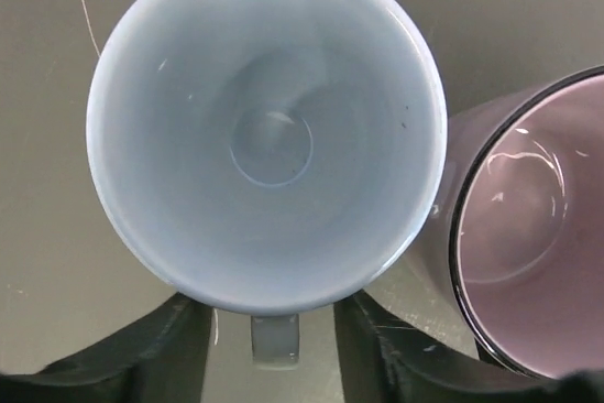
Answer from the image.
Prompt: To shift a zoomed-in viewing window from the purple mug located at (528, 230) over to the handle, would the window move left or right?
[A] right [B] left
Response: B

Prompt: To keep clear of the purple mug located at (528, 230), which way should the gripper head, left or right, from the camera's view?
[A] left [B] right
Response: A

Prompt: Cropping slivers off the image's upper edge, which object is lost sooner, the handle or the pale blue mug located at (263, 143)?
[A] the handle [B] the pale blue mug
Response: B

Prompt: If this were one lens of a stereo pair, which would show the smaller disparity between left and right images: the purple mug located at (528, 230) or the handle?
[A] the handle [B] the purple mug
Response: B

